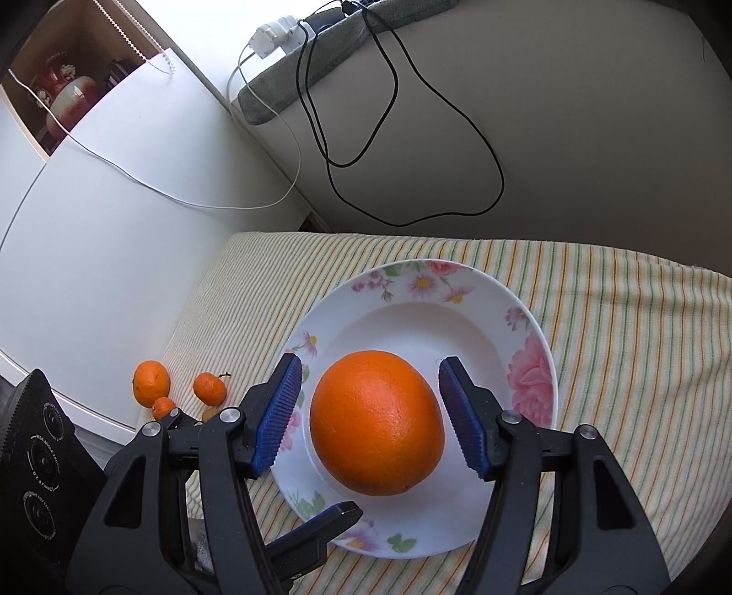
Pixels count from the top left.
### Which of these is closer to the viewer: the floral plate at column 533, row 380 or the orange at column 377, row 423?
The orange.

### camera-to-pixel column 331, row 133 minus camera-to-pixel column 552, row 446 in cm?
32.7 cm farther.

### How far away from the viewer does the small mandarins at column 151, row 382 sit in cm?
Roughly 29.3 cm.

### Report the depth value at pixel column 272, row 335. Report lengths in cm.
26.3 cm or so.

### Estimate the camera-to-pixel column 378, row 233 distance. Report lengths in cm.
Its depth is about 57.8 cm.

